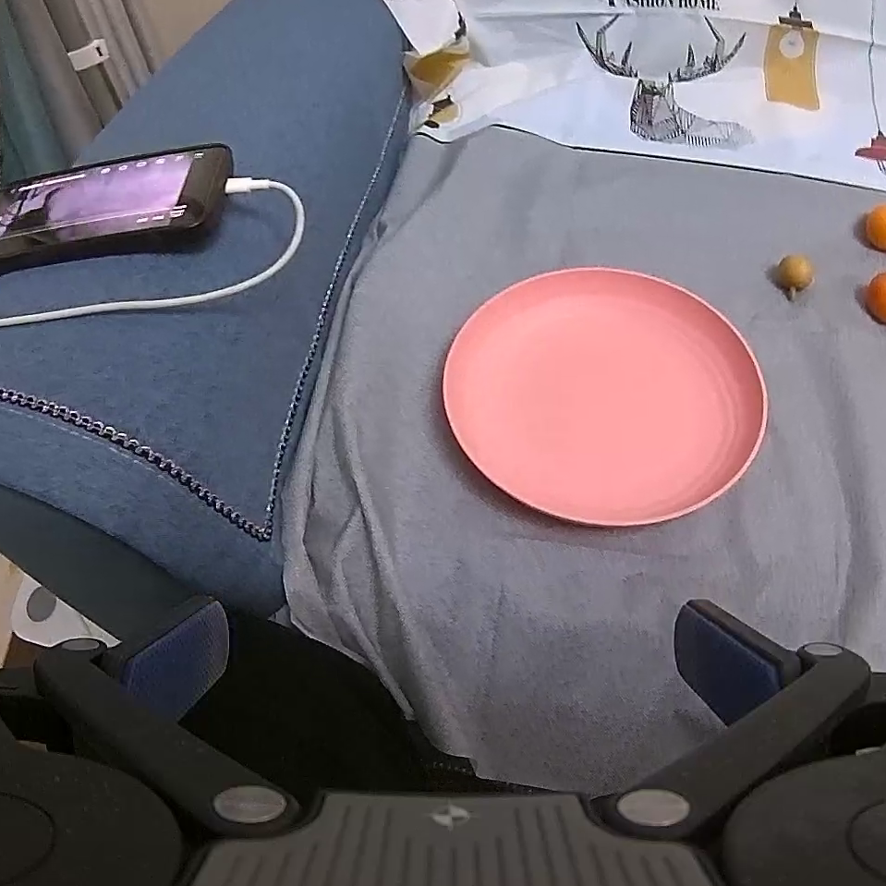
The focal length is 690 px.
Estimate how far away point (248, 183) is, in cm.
33.4
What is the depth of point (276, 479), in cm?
37.7
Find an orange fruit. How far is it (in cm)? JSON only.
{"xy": [881, 223], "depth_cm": 48.0}
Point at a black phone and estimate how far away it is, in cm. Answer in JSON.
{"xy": [116, 206], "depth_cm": 32.2}
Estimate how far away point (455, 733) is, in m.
0.332
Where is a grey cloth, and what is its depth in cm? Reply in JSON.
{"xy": [522, 631], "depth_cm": 35.5}
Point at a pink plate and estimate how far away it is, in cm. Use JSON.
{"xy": [600, 394], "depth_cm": 42.8}
